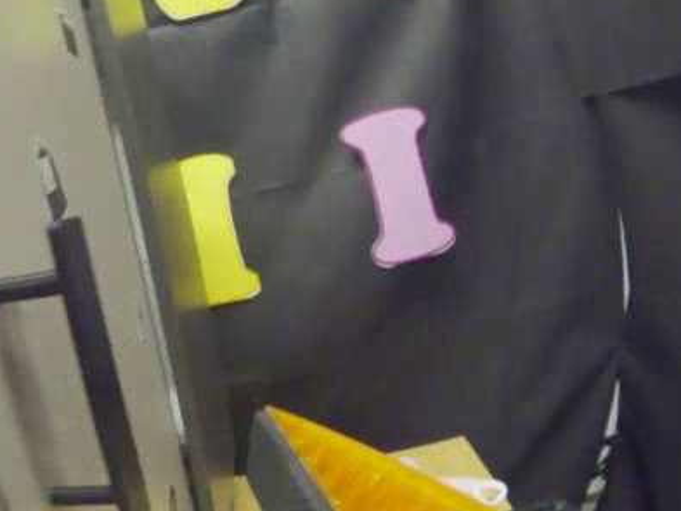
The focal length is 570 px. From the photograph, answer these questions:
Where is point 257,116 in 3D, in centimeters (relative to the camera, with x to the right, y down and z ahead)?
(-13.8, -27.5, 94.8)

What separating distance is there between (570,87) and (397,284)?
537 mm

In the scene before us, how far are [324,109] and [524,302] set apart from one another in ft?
1.741

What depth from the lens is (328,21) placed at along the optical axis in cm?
93.9

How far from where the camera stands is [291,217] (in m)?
0.960

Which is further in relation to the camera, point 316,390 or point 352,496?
point 316,390

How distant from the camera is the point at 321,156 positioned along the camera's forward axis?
0.959 metres

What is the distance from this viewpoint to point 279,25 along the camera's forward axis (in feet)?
3.069

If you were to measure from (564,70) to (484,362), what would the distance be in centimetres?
61.4

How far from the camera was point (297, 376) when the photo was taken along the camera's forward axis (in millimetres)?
971

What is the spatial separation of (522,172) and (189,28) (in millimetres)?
676

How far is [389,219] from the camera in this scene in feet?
3.187

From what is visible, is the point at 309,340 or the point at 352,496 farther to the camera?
the point at 309,340

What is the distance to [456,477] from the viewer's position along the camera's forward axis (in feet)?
2.517

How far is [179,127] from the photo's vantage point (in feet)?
3.064

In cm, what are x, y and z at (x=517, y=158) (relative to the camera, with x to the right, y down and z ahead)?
(33.6, -18.2, 97.7)

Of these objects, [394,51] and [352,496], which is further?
[394,51]

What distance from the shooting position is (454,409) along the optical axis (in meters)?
1.003

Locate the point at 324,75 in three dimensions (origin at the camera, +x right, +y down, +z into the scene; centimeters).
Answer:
(-1.1, -35.4, 94.8)

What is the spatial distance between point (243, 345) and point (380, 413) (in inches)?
11.49

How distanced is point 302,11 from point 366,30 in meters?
0.124
